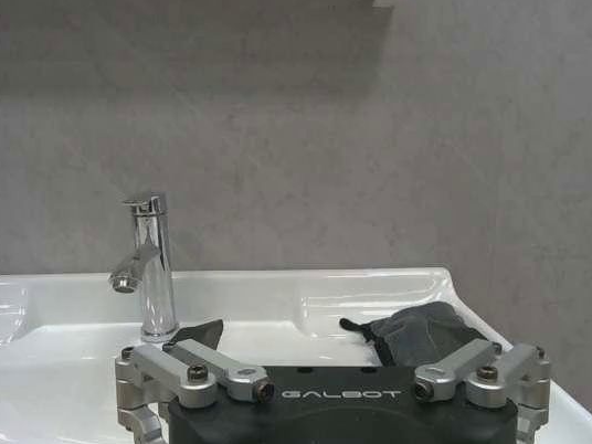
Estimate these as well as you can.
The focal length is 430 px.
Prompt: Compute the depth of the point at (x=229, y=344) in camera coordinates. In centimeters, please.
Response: The depth is 55.4 cm.

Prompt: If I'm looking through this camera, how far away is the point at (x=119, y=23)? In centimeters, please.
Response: I'd say 56.6 cm.

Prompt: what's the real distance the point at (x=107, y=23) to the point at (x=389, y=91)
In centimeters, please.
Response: 38.3 cm or so.

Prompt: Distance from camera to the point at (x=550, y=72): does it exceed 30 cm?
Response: Yep

